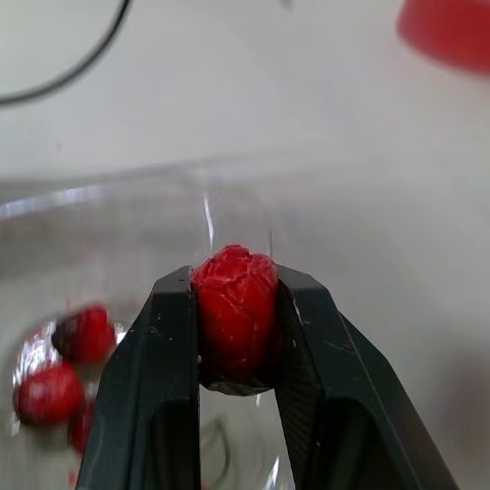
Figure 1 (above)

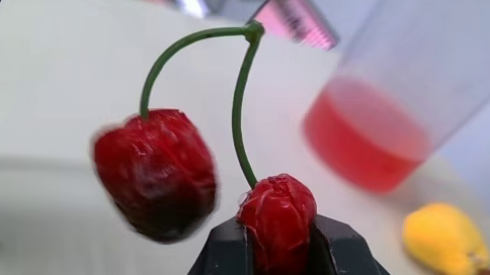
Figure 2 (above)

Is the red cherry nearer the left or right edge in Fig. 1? Left
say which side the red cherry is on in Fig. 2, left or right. Left
